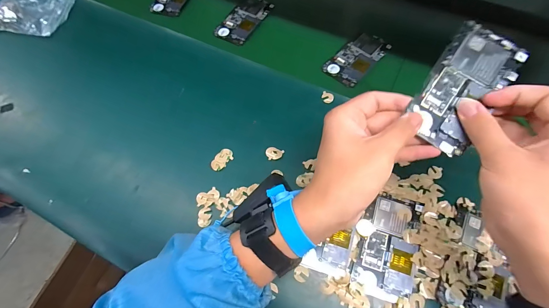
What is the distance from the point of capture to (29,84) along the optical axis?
473mm

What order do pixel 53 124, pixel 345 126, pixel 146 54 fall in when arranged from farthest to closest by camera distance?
pixel 146 54
pixel 53 124
pixel 345 126

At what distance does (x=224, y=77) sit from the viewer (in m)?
0.46

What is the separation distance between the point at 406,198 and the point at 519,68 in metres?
0.18

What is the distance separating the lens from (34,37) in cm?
51.1

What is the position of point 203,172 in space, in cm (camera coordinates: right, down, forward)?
(-10.1, 2.6, 39.7)

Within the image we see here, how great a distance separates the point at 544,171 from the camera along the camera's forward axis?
0.690ft

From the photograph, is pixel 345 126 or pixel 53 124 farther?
pixel 53 124

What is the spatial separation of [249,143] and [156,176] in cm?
14.2

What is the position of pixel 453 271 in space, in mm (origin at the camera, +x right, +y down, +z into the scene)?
(206, 136, 322)

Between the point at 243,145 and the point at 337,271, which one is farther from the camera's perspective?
the point at 243,145

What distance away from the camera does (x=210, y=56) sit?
18.93 inches

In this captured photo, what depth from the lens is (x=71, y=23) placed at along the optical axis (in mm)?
521

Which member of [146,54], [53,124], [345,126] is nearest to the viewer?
[345,126]

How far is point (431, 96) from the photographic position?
272 mm

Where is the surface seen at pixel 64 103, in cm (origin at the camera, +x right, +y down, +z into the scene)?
(-34.1, -8.2, 45.3)

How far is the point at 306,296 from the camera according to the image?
0.32 m

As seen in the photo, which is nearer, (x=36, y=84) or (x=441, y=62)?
(x=441, y=62)

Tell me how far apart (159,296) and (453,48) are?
0.38 metres

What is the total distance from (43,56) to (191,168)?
0.36 metres

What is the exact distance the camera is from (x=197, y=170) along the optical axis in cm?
40.2

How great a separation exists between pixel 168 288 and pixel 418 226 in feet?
0.96

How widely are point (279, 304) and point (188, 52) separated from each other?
41.6cm
